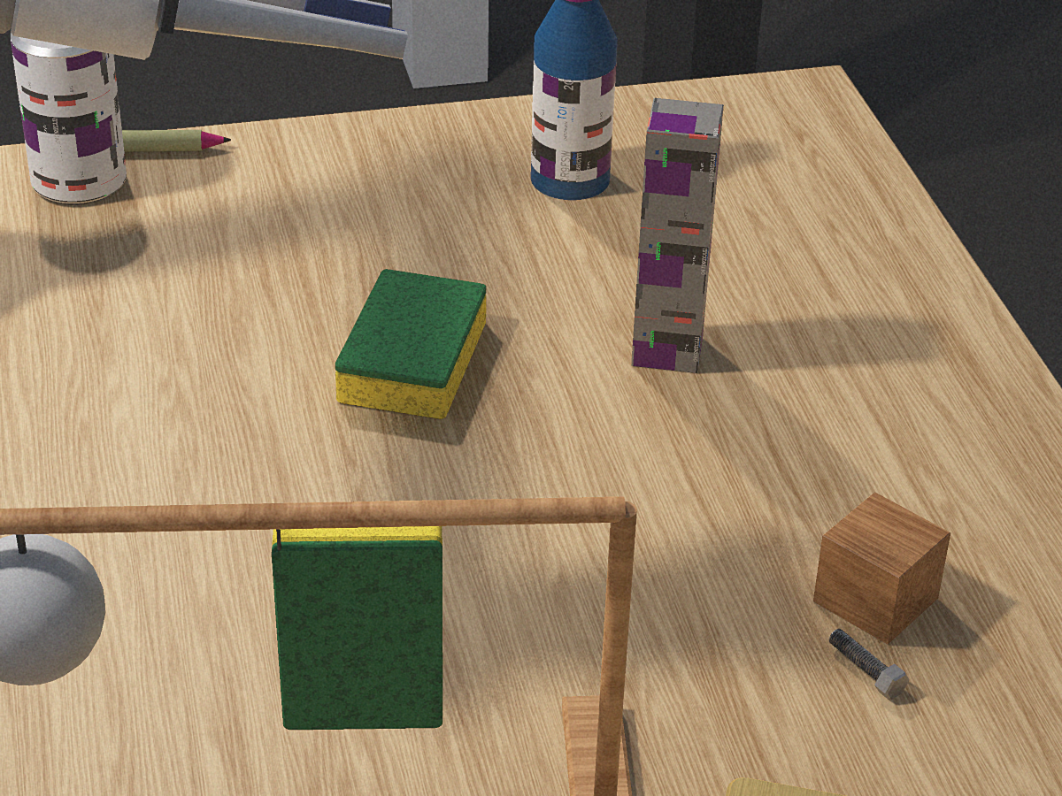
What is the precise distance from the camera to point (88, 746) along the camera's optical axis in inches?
43.04

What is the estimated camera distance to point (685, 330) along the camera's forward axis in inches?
52.44

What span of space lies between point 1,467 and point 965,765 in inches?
22.73

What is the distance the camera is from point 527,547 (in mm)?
1220

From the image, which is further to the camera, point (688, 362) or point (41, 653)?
point (688, 362)

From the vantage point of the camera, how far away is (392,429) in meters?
1.301

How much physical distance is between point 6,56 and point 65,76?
1.990 m

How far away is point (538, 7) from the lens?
11.432 ft

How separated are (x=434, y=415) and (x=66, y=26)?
0.429 metres

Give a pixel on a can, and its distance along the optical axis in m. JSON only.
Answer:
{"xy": [70, 120], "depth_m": 1.441}

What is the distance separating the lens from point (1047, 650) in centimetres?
116.4

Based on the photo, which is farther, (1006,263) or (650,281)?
(1006,263)

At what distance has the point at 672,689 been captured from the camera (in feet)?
3.723

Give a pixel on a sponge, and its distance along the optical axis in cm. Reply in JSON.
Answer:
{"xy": [359, 627], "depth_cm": 96.4}

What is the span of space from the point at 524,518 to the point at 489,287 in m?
0.512

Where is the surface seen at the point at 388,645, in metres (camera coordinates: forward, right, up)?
(0.971, -0.065, -0.112)

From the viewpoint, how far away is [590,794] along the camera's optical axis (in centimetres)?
106.0

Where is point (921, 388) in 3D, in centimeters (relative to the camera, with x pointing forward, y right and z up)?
(134.5, 24.4, 0.6)

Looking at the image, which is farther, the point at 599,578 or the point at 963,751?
the point at 599,578
